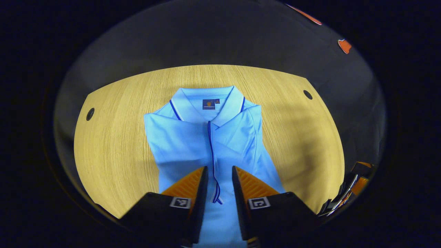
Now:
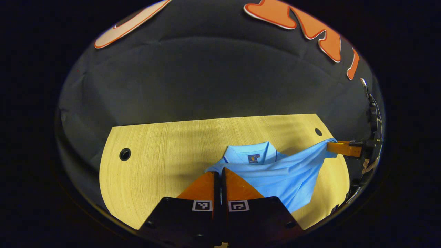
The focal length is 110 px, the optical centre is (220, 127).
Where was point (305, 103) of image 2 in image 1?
[291, 58]
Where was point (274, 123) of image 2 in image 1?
[248, 73]
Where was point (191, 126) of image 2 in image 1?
[151, 76]
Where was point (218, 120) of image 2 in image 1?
[180, 68]
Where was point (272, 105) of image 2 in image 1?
[243, 50]
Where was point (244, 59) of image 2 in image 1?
[194, 4]
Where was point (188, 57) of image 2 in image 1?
out of view
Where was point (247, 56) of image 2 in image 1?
out of view
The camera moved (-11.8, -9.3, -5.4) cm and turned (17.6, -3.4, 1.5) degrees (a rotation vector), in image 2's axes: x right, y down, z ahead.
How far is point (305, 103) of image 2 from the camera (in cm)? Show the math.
In image 1: (291, 58)
Lens distortion: too large to triangulate
Depth ≈ 40.9 cm
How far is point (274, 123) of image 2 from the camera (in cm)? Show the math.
In image 1: (248, 73)
Lens distortion: too large to triangulate
Depth ≈ 45.1 cm
